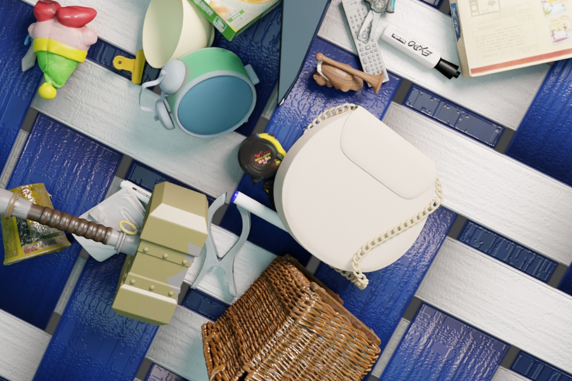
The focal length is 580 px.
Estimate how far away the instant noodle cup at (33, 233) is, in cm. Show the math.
Edge pixels: (18, 186), (37, 256)
Physical size ≈ 11.1 cm
Size in pixels = √((37 − 18)² + (256 − 186)²) = 73 px
Distance = focal length × physical size ÷ size in pixels = 580 × 11.1 ÷ 73 = 88.2 cm
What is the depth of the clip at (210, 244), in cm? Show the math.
Edge pixels: (217, 197), (196, 288)
Physical size ≈ 14.5 cm
Size in pixels = √((217 − 196)² + (288 − 197)²) = 93 px
Distance = focal length × physical size ÷ size in pixels = 580 × 14.5 ÷ 93 = 90.4 cm
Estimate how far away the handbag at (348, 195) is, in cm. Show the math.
Edge pixels: (291, 146), (416, 240)
Physical size ≈ 21.9 cm
Size in pixels = √((416 − 291)² + (240 − 146)²) = 156 px
Distance = focal length × physical size ÷ size in pixels = 580 × 21.9 ÷ 156 = 81.4 cm
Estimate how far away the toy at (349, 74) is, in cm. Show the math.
Edge pixels: (317, 66), (381, 87)
Physical size ≈ 9.8 cm
Size in pixels = √((381 − 317)² + (87 − 66)²) = 67 px
Distance = focal length × physical size ÷ size in pixels = 580 × 9.8 ÷ 67 = 84.8 cm
